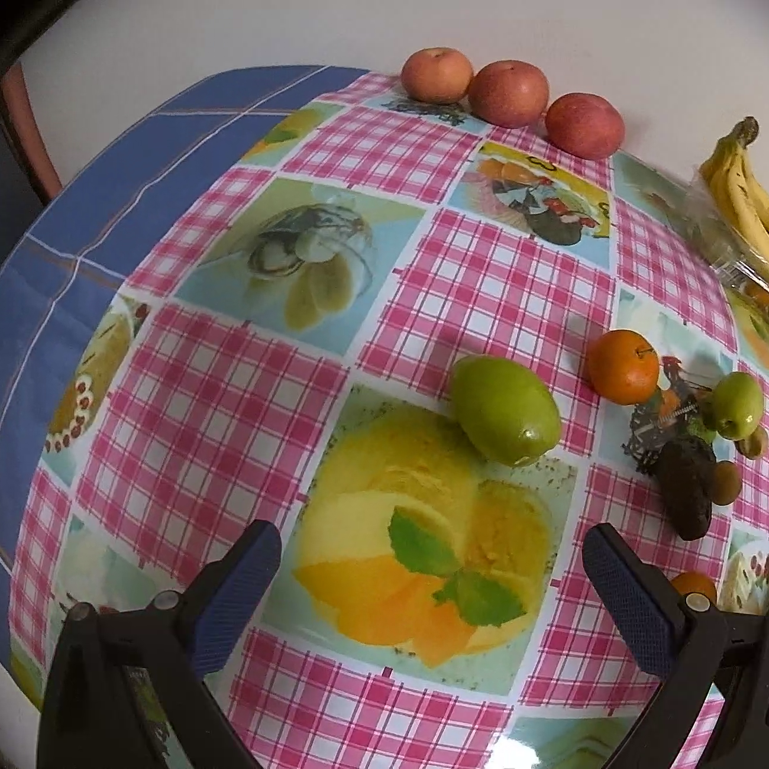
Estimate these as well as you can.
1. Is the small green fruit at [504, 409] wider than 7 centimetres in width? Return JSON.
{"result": false}
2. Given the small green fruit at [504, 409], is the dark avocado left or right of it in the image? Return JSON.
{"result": "right"}
